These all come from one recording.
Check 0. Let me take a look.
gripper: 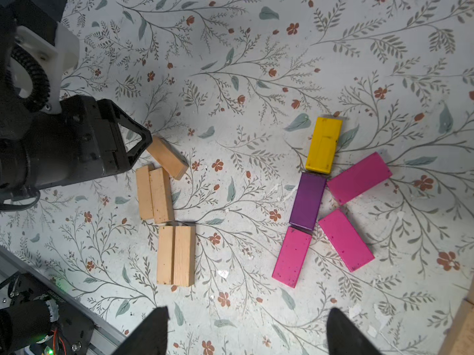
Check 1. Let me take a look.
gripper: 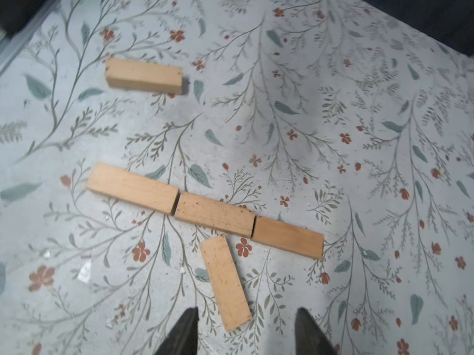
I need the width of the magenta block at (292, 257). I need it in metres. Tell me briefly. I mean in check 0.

Somewhere near 0.029 m.

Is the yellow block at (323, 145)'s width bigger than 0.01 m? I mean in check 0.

yes

